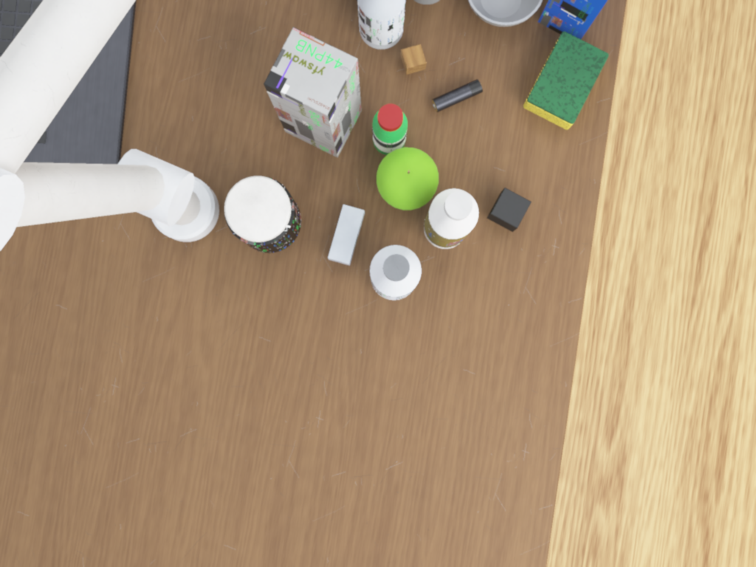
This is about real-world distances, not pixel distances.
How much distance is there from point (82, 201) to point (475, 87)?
55.8cm

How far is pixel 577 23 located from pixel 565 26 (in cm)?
2.7

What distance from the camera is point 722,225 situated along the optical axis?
1.990m

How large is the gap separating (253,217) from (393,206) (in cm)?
18.3

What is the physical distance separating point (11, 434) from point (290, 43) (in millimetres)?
609

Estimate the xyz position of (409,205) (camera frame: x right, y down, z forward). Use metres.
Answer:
(0.039, -0.096, 0.990)

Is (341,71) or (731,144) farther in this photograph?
(731,144)

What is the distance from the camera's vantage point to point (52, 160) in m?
1.032

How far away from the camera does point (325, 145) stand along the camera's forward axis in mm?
1001

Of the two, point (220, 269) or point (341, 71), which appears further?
point (220, 269)

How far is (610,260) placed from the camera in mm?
1985

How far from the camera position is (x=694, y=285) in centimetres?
198.0

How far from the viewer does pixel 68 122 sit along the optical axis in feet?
3.398

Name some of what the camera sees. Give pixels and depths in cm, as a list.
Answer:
- block (346, 235): 101.5 cm
- box (315, 91): 84.7 cm

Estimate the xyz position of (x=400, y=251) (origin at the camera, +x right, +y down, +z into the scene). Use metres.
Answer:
(0.026, -0.037, 0.922)

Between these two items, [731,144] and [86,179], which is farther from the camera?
[731,144]

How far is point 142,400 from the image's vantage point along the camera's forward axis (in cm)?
102.4

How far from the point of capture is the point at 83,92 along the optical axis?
1038 mm
